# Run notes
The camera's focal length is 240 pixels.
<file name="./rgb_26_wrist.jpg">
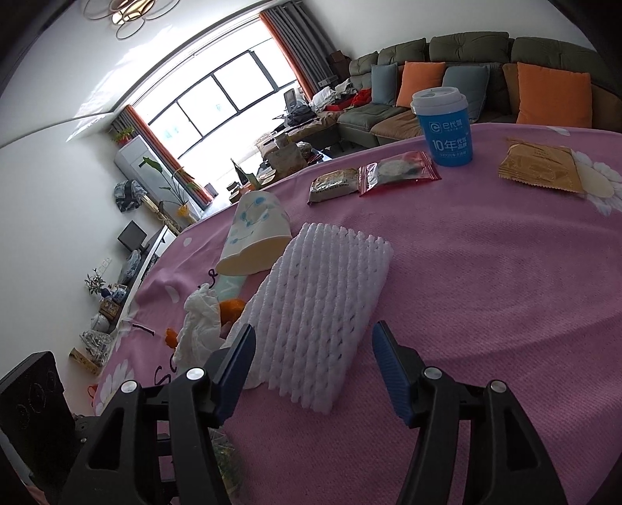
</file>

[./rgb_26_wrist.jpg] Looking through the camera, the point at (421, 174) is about 8.0 inches away.
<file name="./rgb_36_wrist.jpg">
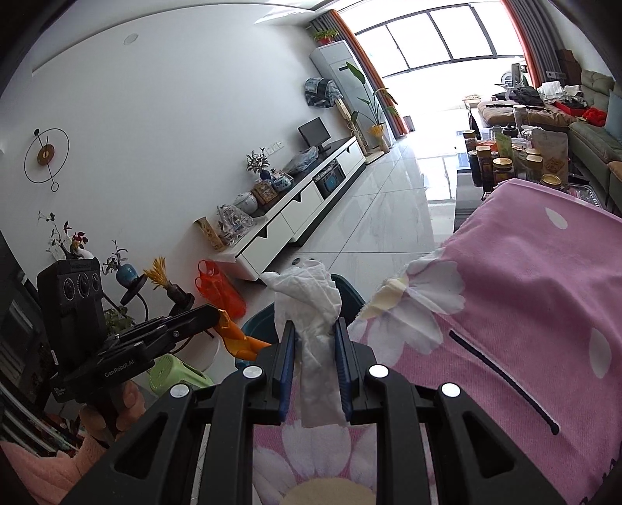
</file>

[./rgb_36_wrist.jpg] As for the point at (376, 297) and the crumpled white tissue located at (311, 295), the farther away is the point at (376, 297).
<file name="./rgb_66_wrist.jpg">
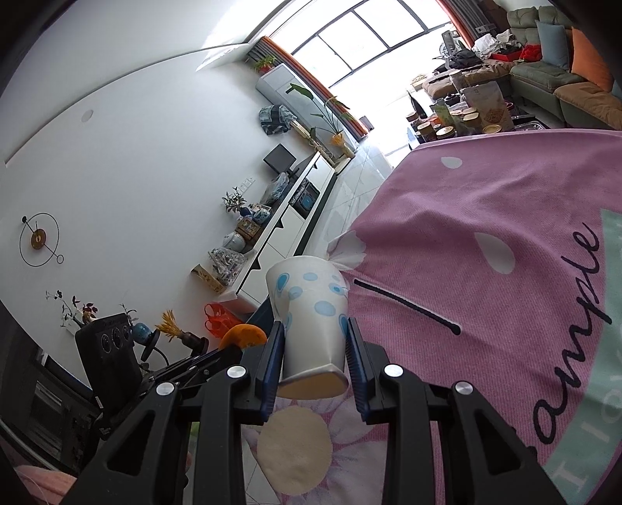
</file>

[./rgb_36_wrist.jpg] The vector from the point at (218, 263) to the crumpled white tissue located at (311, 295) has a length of 66.6 inches.
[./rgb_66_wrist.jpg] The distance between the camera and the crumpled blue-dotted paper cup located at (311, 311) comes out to 4.3 inches.
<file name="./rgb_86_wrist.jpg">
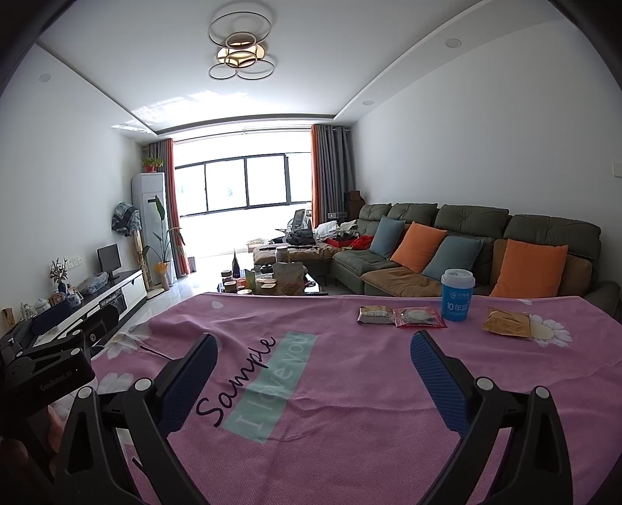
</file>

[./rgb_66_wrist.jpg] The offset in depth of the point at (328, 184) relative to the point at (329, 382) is 102.2 inches.
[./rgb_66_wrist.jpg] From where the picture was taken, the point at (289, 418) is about 6.4 inches away.
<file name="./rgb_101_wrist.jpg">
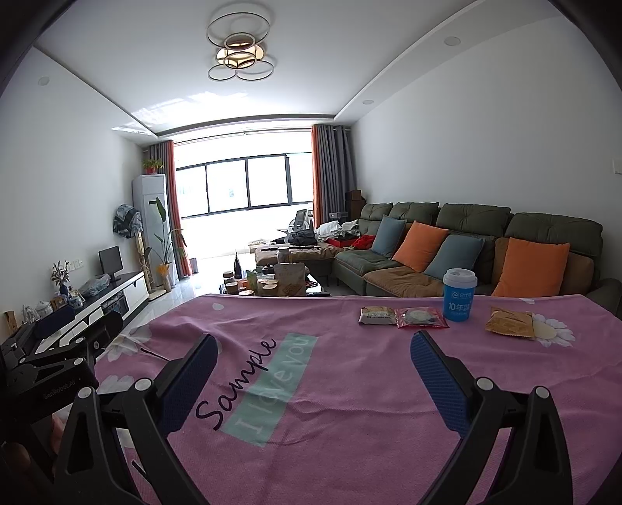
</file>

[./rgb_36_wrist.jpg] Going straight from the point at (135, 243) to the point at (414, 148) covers 120.4 inches.
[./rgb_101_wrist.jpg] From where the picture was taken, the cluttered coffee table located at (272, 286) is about 45.0 inches away.
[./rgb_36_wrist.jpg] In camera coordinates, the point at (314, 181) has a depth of 80.2 inches.
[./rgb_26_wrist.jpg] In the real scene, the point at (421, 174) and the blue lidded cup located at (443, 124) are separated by 2.2 inches, point to point.
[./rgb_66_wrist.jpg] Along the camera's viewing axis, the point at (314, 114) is 109.3 inches out.
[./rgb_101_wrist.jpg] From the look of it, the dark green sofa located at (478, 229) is 53.2 inches from the camera.
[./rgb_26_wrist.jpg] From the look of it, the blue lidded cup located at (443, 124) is 6.5 inches from the camera.
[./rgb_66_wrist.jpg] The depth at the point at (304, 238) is 87.9 inches.
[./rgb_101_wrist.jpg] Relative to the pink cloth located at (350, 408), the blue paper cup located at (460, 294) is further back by 4.7 inches.
